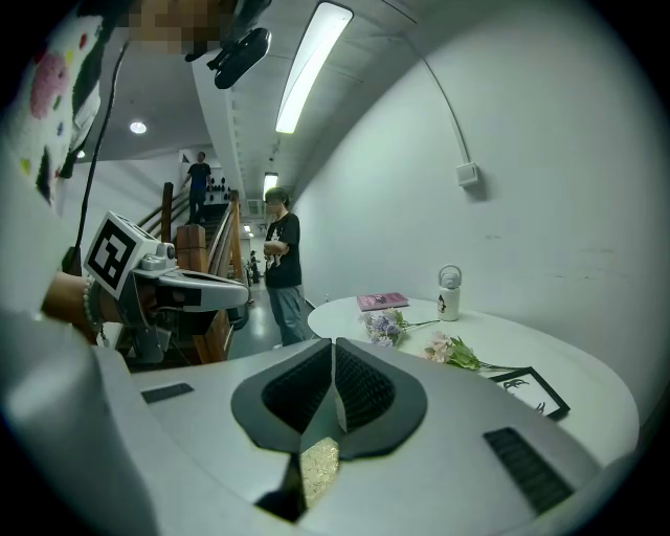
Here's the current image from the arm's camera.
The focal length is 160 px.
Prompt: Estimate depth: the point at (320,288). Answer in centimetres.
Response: 240.9 cm

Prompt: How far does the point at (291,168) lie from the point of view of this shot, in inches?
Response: 104.0 in

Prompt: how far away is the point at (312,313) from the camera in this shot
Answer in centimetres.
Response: 75.8 cm

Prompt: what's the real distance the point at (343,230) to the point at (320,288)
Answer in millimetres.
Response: 1139 mm

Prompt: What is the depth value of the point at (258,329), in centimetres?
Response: 218.0 cm

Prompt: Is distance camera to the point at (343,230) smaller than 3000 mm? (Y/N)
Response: Y

